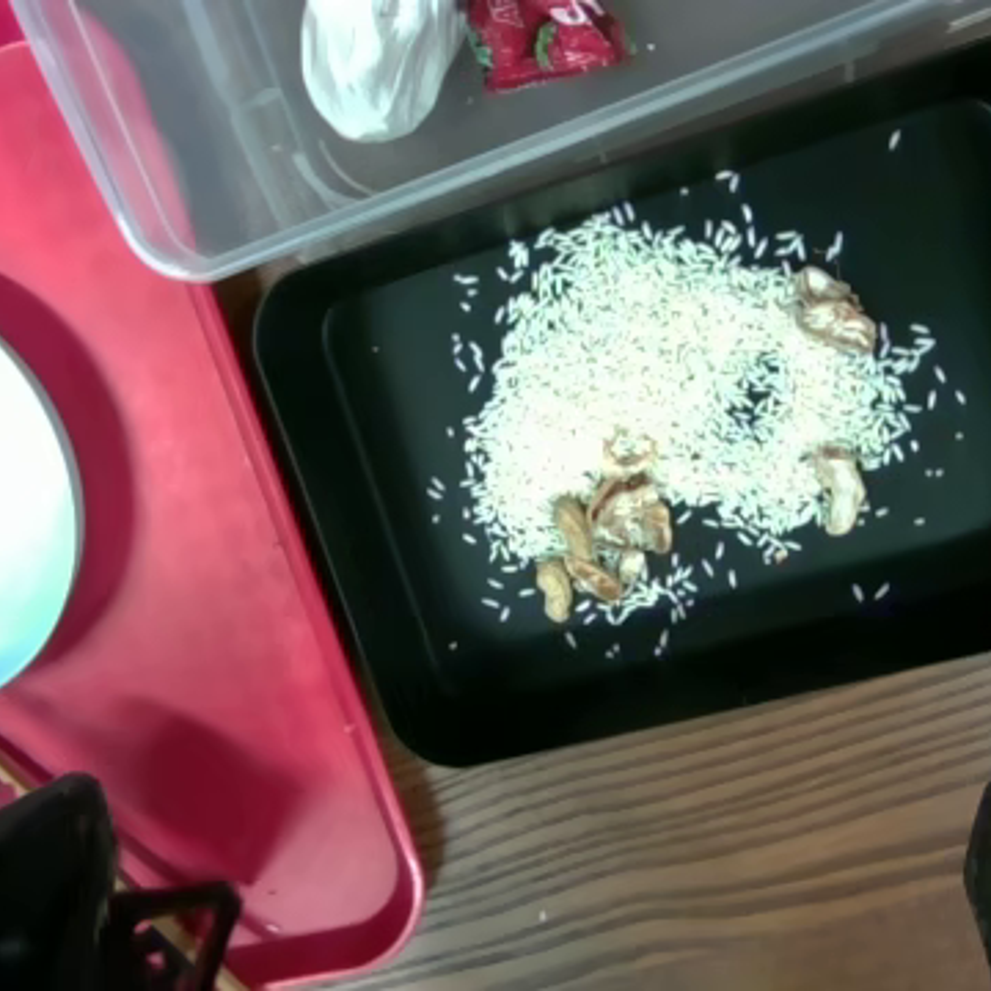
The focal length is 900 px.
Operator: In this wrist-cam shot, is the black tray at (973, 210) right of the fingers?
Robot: Yes.
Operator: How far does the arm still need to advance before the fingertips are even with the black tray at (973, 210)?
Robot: 24.1 centimeters ahead.
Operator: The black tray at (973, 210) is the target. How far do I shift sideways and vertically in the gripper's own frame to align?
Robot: It's 14.4 centimeters right and 3.4 centimeters up in the gripper's frame.
